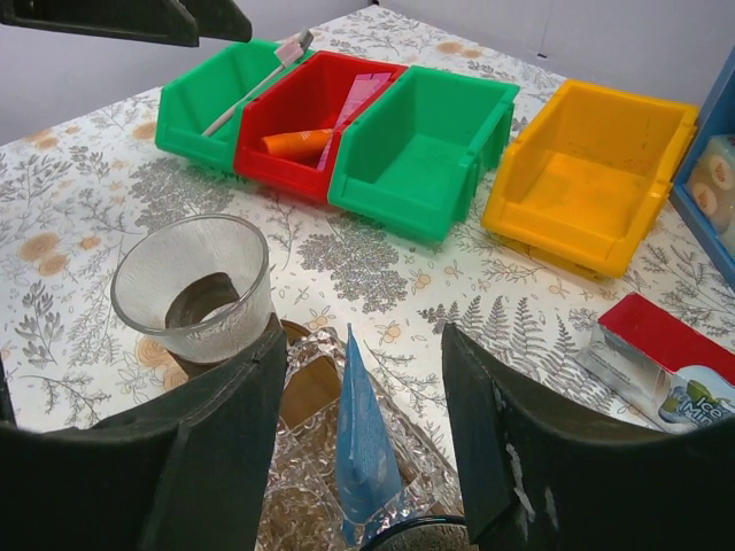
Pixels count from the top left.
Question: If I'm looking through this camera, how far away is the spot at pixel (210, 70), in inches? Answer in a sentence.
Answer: The spot at pixel (210, 70) lies at roughly 21.3 in from the camera.

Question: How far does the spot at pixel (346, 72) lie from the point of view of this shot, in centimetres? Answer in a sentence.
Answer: The distance between the lens and the spot at pixel (346, 72) is 52.1 cm.

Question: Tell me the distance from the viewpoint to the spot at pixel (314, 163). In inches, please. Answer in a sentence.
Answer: The distance between the lens and the spot at pixel (314, 163) is 19.8 in.

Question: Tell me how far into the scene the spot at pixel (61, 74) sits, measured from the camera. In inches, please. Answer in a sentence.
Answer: The spot at pixel (61, 74) appears at a camera distance of 25.6 in.

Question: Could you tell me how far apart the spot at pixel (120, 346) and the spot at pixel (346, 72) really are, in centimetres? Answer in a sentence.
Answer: The direct distance between the spot at pixel (120, 346) and the spot at pixel (346, 72) works out to 37.7 cm.

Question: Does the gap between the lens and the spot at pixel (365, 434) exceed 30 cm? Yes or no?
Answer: no

